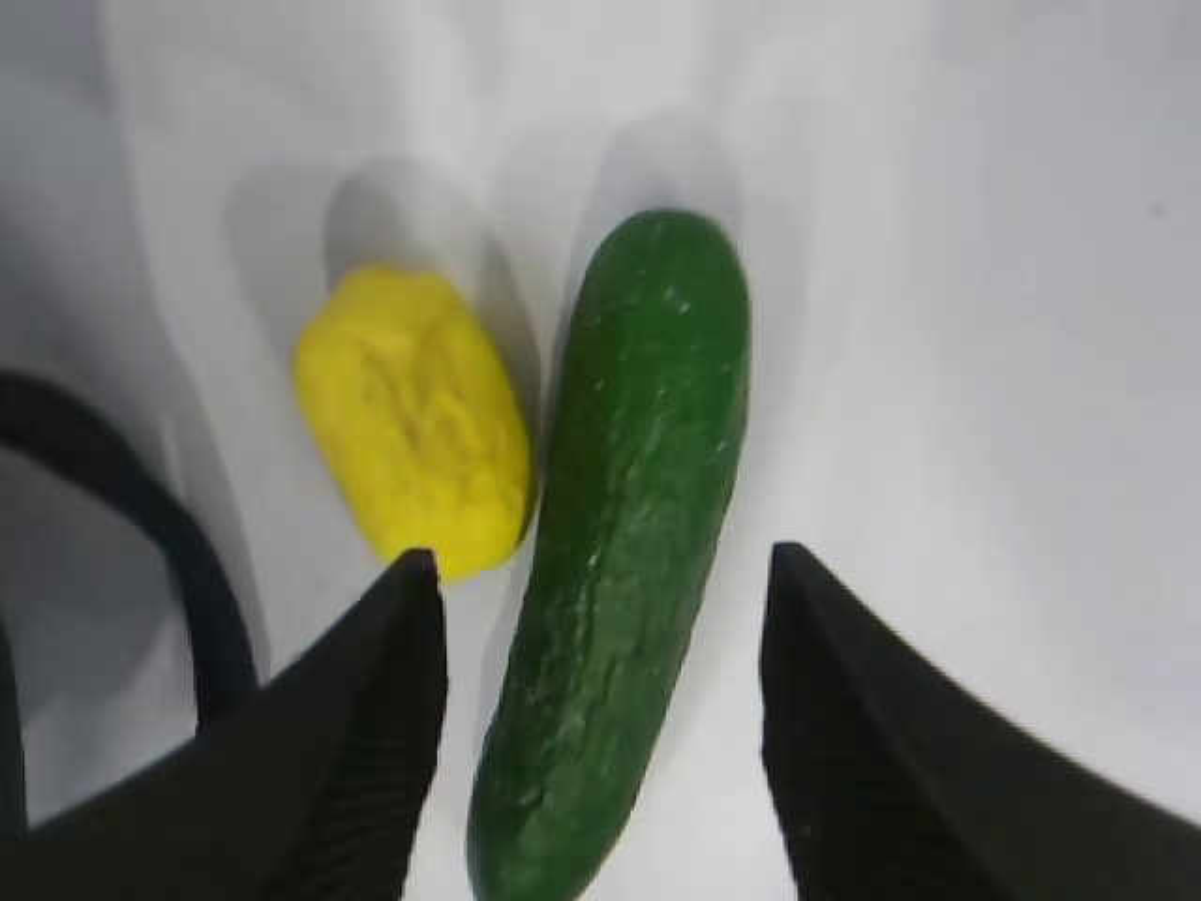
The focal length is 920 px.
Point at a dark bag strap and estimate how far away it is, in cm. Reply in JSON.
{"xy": [181, 547], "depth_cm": 24.0}
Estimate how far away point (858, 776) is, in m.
0.081
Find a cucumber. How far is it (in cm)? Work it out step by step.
Pixel: (622, 562)
Opposite edges: (535, 546), (704, 581)
Apparent size = √((704 - 535)² + (581 - 546)²) = 173 px
Physical size ≈ 3.6 cm
Depth = focal length × physical size / apparent size = 920 × 3.6 / 173 = 19.1 cm
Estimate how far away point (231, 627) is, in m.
0.244
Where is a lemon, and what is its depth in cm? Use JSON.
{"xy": [415, 425], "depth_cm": 18.5}
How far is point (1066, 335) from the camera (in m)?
0.205
